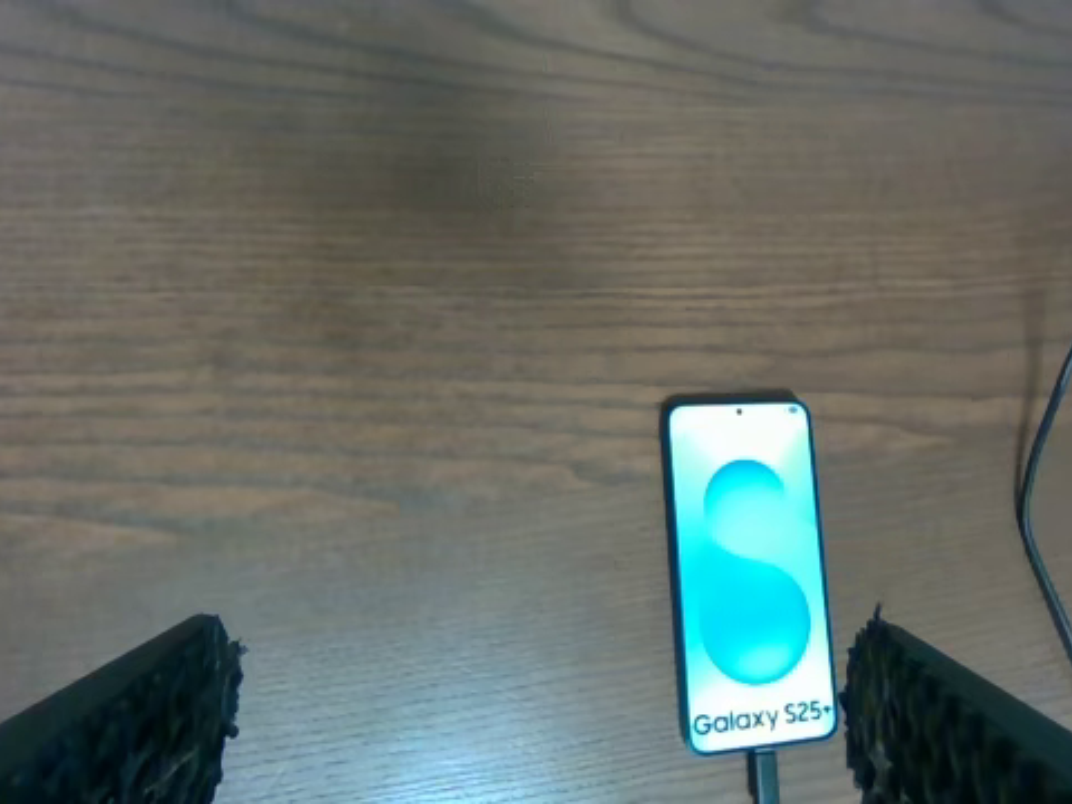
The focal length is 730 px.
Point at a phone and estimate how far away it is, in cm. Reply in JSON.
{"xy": [738, 454], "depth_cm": 33.9}
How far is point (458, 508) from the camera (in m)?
0.315
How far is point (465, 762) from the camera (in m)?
0.300
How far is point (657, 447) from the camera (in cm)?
34.0
